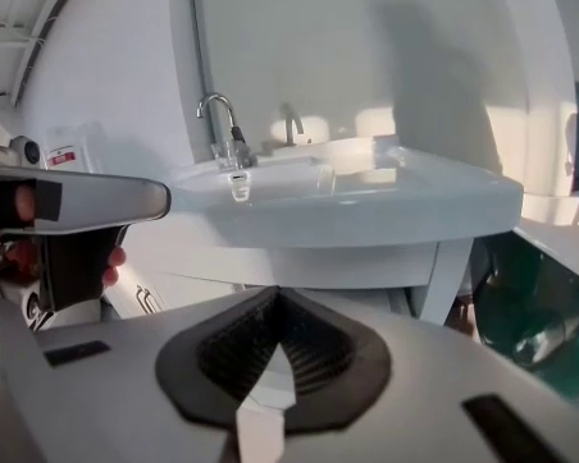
the spot at pixel (450, 252) or the spot at pixel (427, 114) nearer to camera
Answer: the spot at pixel (450, 252)
How far is the spot at pixel (437, 220) from where the picture was taken?
Answer: roughly 0.149 m
Tell me the distance between the camera and the spot at pixel (254, 189).
Answer: roughly 0.569 m
Compute the depth of the spot at pixel (346, 267) in camera coordinates.
Answer: roughly 0.241 m
